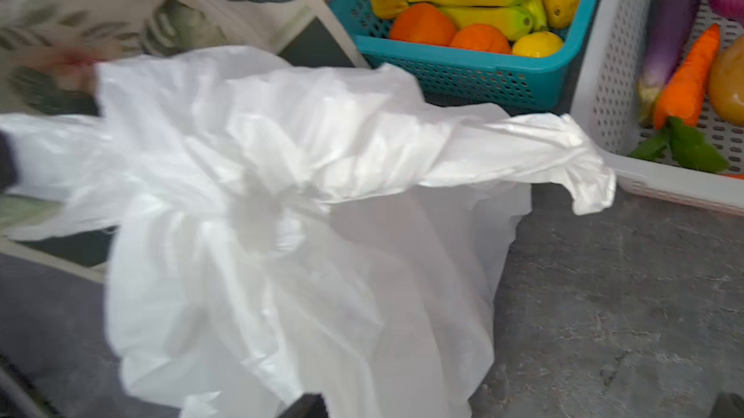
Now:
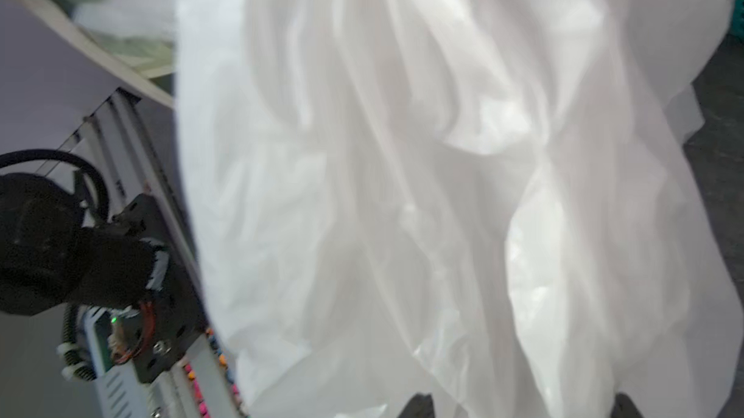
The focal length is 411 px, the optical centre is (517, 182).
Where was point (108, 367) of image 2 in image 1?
out of view
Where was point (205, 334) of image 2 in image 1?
out of view
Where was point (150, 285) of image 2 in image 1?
out of view
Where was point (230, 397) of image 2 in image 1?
out of view
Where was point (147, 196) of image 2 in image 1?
out of view
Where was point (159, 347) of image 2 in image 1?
out of view
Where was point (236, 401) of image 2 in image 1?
out of view
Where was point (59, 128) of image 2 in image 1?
out of view
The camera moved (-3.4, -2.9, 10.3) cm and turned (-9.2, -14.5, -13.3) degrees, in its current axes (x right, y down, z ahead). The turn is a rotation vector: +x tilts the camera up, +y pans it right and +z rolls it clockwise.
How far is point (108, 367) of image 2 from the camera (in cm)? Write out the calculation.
Match in image 1: out of view, so can't triangulate
Depth ≈ 39.0 cm
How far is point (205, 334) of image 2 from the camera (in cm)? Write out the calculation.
Match in image 1: out of view, so can't triangulate
Depth ≈ 37.2 cm
